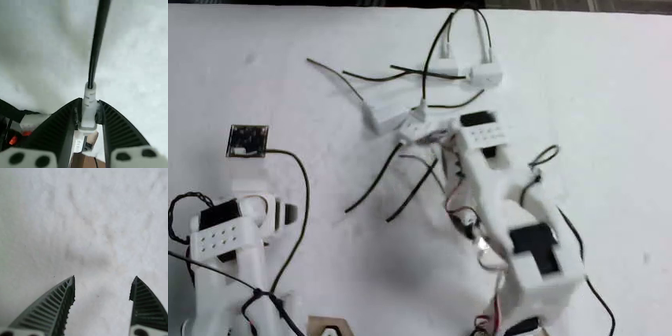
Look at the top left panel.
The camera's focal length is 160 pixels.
Input: Checking: how far is the white two-prong plug located at (89, 95) from my camera right now?
Output: About 115 mm from the camera.
Input: Depth of the surface at (149, 133) from the viewer?
Output: Somewhere near 204 mm.
Input: What's the as-the-crow-flies distance from the white two-prong plug located at (89, 95) to the surface at (127, 142)?
Output: My estimate is 43 mm.
Input: Where along the depth axis is the surface at (115, 40), counting from the camera?
Output: About 114 mm from the camera.
